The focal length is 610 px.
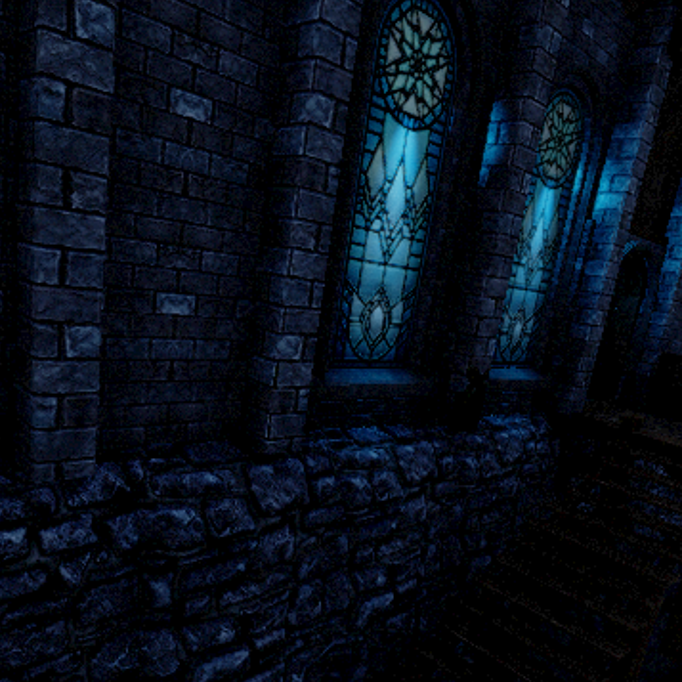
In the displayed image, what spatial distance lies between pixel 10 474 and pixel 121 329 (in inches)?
53.3

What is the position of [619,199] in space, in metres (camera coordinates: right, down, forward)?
(4.11, -1.99, 9.37)

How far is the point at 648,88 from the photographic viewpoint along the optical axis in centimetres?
921

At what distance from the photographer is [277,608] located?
5620mm

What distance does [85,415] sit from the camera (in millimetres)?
4357

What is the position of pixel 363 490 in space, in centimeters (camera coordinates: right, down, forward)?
(25, 161, 631)

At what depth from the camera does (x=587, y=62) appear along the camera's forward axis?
8.68m

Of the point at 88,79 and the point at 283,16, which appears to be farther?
the point at 283,16

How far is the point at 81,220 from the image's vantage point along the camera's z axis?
13.7ft

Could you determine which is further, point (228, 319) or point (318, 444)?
point (318, 444)

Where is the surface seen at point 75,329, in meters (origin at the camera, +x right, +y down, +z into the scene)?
(-1.80, -0.04, 4.23)

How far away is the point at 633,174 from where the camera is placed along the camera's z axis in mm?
9339

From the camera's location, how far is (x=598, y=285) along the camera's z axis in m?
9.50

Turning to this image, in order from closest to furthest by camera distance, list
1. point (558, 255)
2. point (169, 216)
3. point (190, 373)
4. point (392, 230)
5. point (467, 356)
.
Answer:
point (169, 216)
point (190, 373)
point (392, 230)
point (467, 356)
point (558, 255)

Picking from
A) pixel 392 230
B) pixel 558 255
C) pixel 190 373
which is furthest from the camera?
pixel 558 255

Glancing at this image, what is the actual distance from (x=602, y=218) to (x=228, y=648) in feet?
26.3

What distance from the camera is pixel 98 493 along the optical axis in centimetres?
464

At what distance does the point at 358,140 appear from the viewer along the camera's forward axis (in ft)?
20.0

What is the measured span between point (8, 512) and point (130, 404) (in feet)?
4.12

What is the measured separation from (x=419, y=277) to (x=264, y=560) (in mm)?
3702

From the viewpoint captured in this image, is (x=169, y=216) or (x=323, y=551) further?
(x=323, y=551)

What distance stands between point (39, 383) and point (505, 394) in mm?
6660

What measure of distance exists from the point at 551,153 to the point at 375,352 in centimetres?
392
